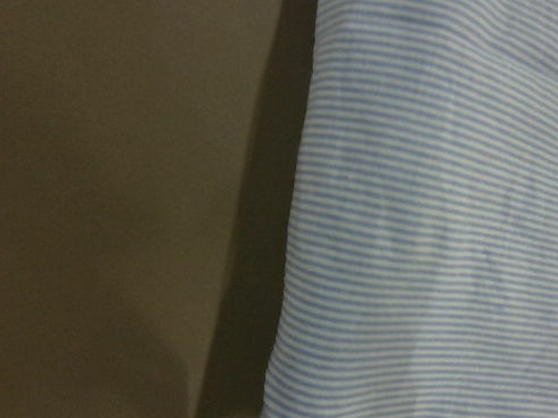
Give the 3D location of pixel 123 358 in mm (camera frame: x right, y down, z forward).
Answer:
(-44, 42, 152)

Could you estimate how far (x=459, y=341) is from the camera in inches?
6.24

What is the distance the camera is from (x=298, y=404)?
0.460 feet

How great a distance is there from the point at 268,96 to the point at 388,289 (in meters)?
0.065

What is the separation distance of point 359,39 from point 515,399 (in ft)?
0.404

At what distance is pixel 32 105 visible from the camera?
141 millimetres

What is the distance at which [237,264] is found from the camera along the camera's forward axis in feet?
0.519

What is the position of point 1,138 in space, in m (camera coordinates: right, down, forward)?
(-0.073, -0.019, 0.140)

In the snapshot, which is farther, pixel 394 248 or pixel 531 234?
pixel 531 234

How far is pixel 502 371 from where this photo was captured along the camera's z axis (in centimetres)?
16.7

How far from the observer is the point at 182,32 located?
14.9 cm

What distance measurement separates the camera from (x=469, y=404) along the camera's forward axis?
0.542 ft

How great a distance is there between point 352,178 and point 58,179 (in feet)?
0.260

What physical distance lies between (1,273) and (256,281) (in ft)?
0.228

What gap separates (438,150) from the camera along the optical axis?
144mm

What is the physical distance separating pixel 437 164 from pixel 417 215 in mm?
15

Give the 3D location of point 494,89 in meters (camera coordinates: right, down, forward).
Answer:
(0.063, -0.035, 0.151)

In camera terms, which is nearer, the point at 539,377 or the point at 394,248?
the point at 394,248

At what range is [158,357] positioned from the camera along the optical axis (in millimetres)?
155

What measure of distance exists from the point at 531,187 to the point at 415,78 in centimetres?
5.5
